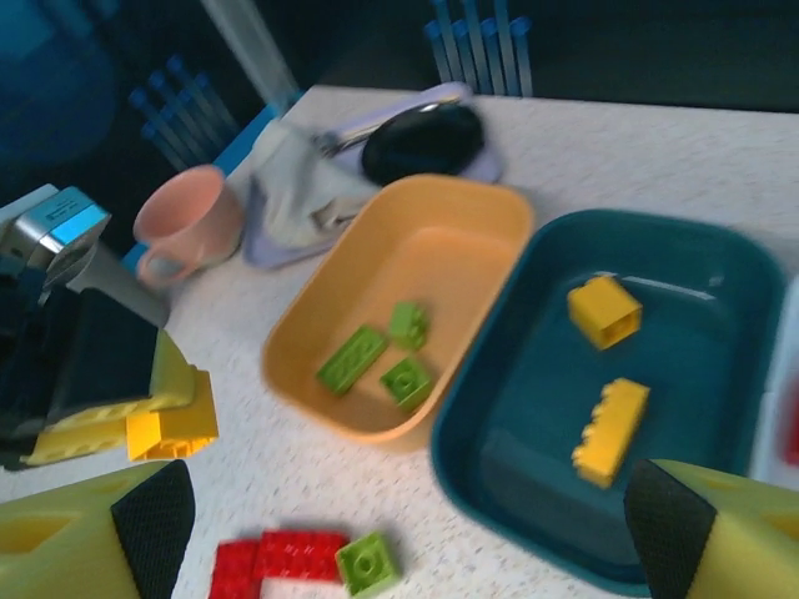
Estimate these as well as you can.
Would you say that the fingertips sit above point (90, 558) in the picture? yes
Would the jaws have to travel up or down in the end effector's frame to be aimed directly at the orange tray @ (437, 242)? down
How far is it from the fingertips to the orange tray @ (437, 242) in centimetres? approximately 41.1 cm
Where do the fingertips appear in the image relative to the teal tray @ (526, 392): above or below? below
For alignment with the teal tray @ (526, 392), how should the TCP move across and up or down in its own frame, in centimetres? 9.3 cm to the right / 15.3 cm down
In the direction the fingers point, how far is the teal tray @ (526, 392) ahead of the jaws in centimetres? approximately 23.7 cm
